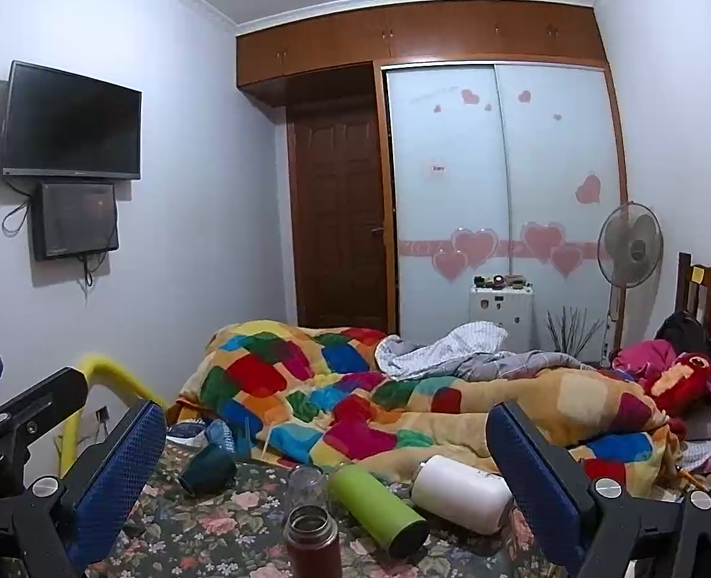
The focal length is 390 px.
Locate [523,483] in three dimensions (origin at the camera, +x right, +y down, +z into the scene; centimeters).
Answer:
(5.2, 5.7, 9.8)

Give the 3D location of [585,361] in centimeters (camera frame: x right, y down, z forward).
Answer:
(143.5, 43.4, 207.5)

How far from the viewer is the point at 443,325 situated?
2.405m

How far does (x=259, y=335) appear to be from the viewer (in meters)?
1.264

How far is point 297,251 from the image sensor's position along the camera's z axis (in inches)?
127.97

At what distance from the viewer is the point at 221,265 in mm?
2374

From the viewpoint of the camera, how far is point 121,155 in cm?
141.1

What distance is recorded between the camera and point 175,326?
1914 millimetres

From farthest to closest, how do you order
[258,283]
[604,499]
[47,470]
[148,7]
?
[258,283] > [148,7] > [47,470] > [604,499]

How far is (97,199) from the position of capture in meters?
1.292

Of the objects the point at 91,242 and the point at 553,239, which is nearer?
the point at 91,242

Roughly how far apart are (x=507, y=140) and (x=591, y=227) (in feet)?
2.440

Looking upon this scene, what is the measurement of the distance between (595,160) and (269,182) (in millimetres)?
2432

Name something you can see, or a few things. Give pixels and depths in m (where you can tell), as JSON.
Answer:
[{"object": "white bottle", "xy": [463, 492], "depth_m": 0.446}, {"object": "clear cup", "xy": [305, 486]}, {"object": "green bottle", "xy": [378, 508], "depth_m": 0.452}, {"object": "dark teal cup", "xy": [206, 468], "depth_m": 0.547}, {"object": "dark red flask", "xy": [311, 549], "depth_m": 0.332}]

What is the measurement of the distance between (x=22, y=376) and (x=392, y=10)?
285.7 cm

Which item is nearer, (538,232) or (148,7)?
(148,7)

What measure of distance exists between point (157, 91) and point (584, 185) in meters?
2.515

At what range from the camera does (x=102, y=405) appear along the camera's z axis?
1.373 metres
